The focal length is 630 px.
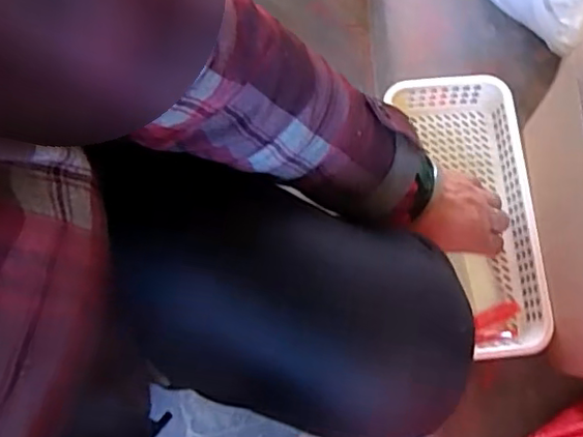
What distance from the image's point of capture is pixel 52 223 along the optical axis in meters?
0.27

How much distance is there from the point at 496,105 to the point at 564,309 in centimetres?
22.8

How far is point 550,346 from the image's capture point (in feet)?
1.80

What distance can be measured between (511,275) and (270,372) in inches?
12.26

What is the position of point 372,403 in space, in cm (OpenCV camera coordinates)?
(4.9, 10.4, 37.7)

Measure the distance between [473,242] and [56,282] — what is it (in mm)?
363

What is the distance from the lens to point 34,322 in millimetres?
271

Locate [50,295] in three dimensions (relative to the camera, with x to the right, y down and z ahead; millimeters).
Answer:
(-94, 29, 276)

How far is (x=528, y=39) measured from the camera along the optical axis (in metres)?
0.66

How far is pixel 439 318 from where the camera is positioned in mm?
384

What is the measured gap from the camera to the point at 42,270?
0.27 metres

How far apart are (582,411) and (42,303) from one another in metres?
0.46

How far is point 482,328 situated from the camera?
59.6 cm

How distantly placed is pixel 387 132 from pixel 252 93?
0.13 meters

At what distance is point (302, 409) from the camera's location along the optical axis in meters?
0.42

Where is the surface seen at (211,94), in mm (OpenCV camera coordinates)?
(-43, -70, 355)

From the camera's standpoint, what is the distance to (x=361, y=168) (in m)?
0.45
